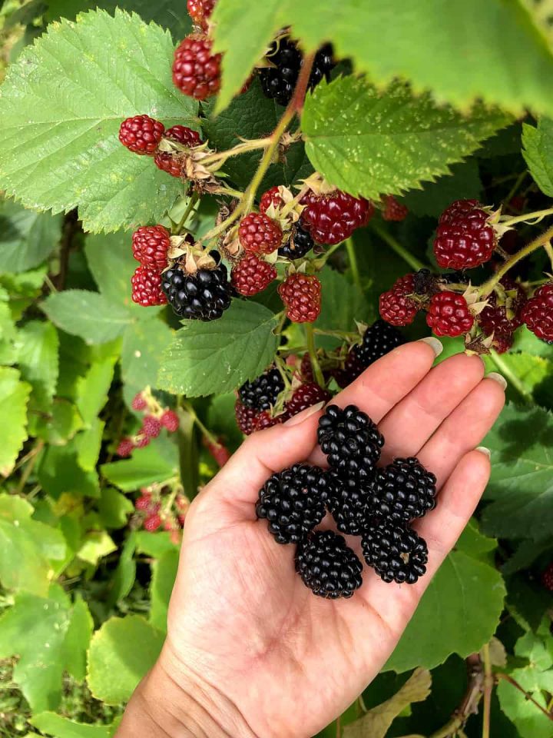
In this picture, how far from the camera is the red unripe blackberry located at (334,215)?
211mm

In this picture, how far from the camera is the berry stem located at (313,354)?
269mm

In this picture, how far from the camera is the pile of blackberries in palm?
269mm

In this picture, how far from the camera is the ripe black blackberry located at (293,501)?
269mm

In this picture, how far from the camera is point (302,478)?
270mm

In this picture, how far from the camera is point (429,201)?
304mm

